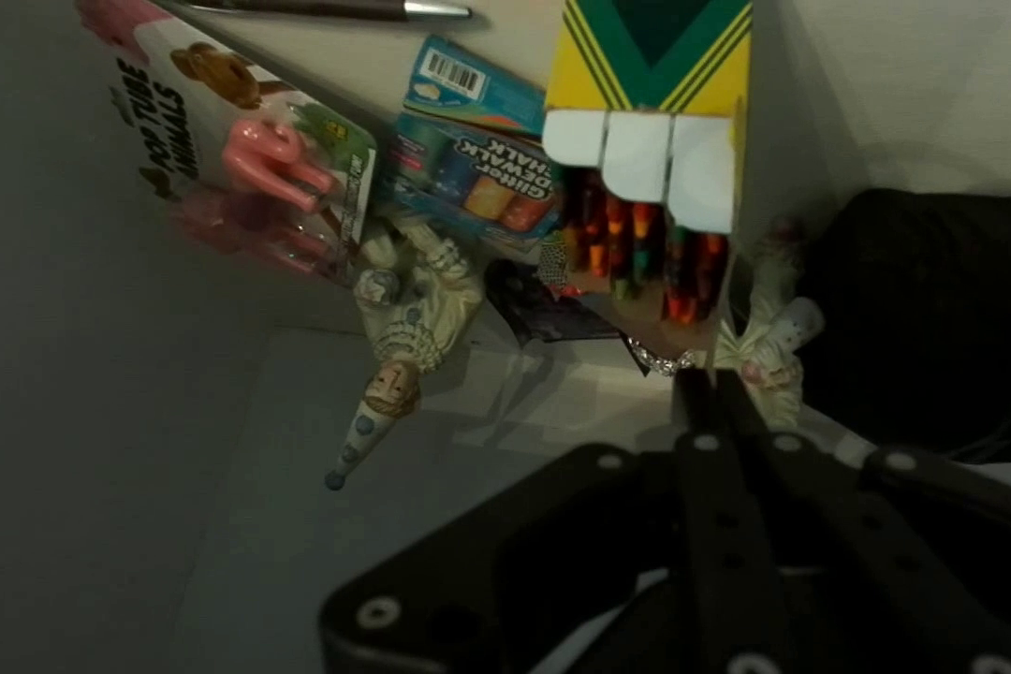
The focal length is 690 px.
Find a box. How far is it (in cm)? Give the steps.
Position in the image: (463, 90)
Edges: (470, 124), (488, 63)
Size in pixels = sqrt((488 - 470)**2 + (124 - 63)**2) = 64 px
Real size ~ 2.6 cm
Distance from the camera = focal length * real size / size in pixels = 690 * 2.6 / 64 = 28.0 cm
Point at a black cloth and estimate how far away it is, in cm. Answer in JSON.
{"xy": [988, 358], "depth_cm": 31.7}
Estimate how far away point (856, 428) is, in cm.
39.5
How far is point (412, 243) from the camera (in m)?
0.399
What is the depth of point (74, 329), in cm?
39.8
